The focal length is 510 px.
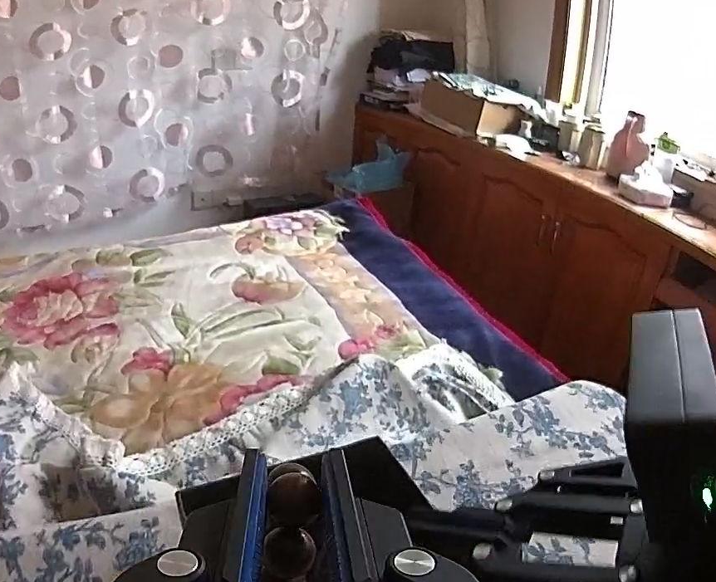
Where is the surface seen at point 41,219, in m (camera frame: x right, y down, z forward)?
(-1.218, -0.306, 1.703)

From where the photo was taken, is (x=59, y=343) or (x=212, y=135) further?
(x=212, y=135)

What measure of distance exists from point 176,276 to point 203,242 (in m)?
0.179

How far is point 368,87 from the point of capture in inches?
86.64

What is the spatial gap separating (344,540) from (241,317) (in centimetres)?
96.5

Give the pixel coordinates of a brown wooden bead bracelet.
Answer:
(288, 554)

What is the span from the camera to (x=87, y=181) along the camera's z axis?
5.760ft

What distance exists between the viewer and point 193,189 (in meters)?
2.023

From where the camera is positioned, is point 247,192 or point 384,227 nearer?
point 384,227

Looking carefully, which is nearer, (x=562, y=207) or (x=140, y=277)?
(x=140, y=277)

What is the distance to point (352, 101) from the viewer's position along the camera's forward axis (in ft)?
7.231

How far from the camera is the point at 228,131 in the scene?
6.462 feet

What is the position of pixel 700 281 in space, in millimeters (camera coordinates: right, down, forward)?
(916, -48, 1138)

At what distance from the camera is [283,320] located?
102.1cm

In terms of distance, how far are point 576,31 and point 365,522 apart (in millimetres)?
2123

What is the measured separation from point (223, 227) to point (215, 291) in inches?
13.01

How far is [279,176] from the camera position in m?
2.153

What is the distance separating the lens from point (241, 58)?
185.1 cm
